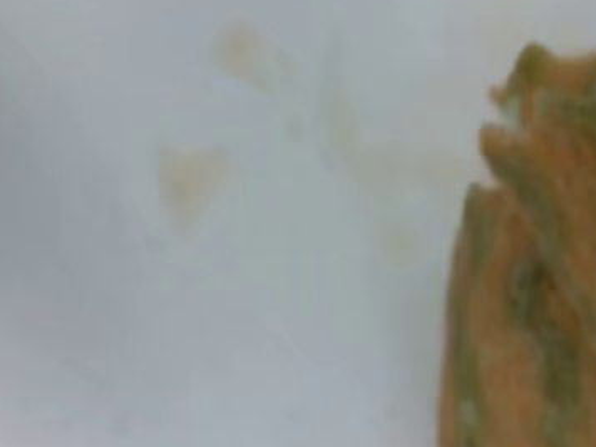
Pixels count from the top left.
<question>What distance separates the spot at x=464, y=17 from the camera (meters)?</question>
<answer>0.190 meters or so.</answer>
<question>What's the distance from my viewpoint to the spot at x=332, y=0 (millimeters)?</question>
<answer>About 198 millimeters from the camera.</answer>
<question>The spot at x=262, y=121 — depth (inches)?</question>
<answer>It's about 7.9 inches away.</answer>
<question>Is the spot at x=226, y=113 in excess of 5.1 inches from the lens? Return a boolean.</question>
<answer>True</answer>
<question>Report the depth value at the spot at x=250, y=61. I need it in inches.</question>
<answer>About 8.0 inches from the camera.</answer>
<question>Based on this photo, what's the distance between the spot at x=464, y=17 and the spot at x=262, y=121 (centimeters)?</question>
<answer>Around 4.2 centimeters.</answer>
